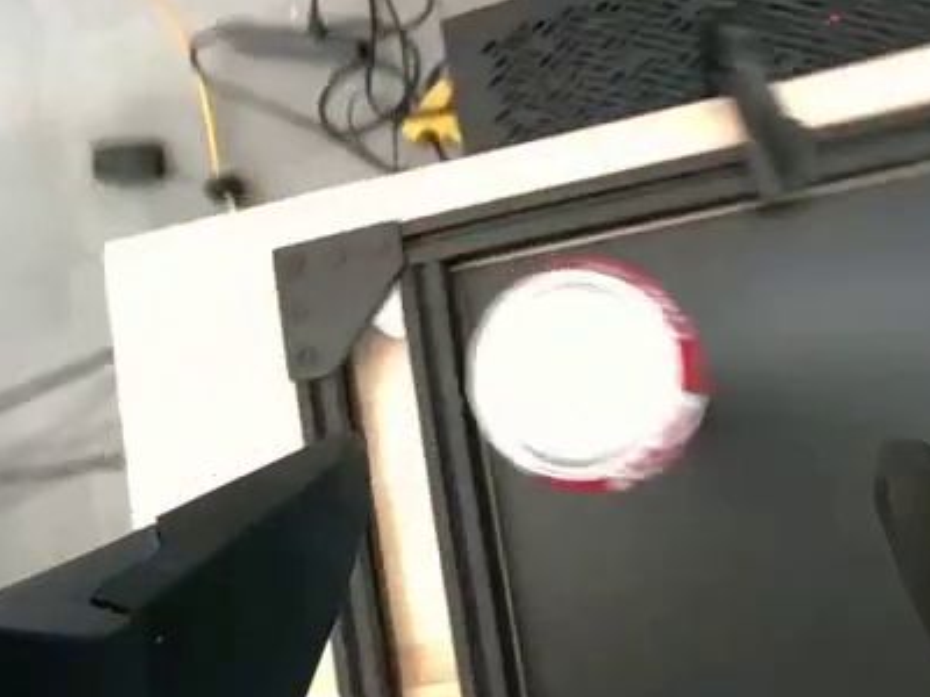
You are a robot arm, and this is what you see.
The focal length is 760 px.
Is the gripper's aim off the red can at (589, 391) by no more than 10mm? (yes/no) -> No
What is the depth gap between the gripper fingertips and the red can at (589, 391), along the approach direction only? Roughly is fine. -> 87mm
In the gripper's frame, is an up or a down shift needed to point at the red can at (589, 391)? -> Down
